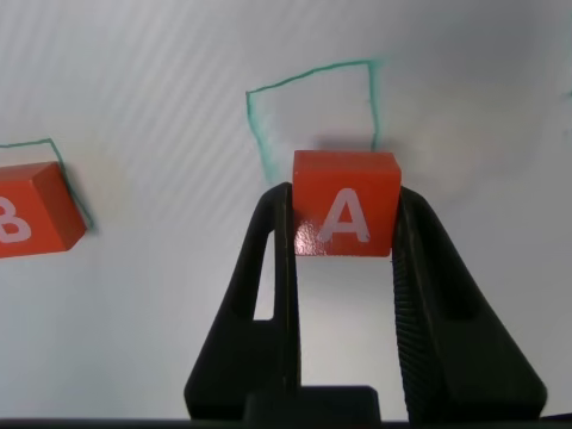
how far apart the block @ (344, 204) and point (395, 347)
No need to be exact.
around 104 millimetres
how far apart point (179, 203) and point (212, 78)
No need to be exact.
around 48 millimetres
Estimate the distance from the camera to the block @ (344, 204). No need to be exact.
around 108 millimetres
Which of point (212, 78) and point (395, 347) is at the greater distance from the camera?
point (395, 347)
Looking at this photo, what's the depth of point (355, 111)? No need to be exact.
around 130 millimetres
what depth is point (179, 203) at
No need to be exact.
around 147 millimetres
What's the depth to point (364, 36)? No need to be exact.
around 119 millimetres
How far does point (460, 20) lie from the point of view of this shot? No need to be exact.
around 116 millimetres
